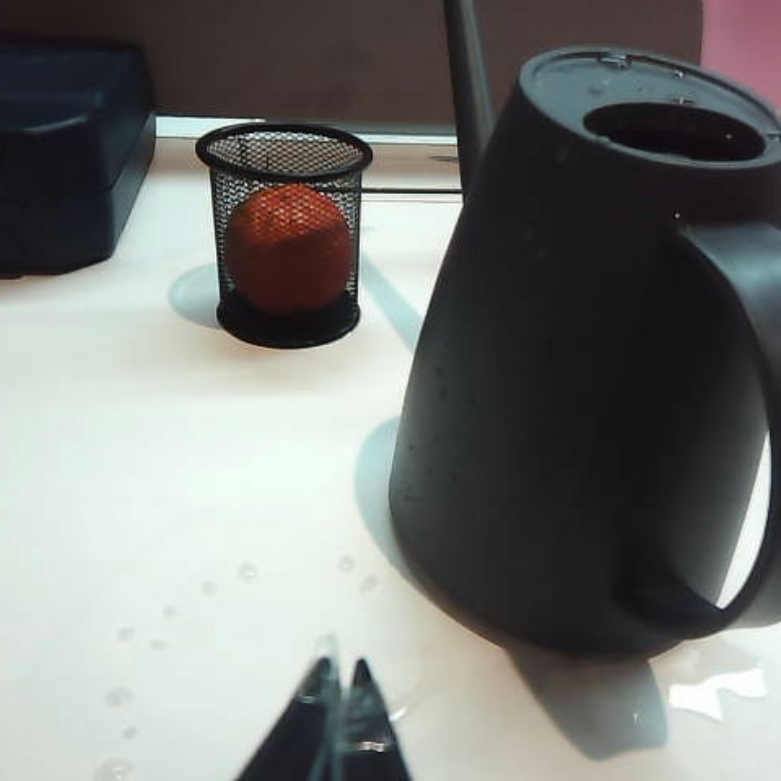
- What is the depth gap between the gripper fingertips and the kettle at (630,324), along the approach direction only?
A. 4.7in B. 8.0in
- A.
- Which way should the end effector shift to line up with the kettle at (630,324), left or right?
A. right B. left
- A.
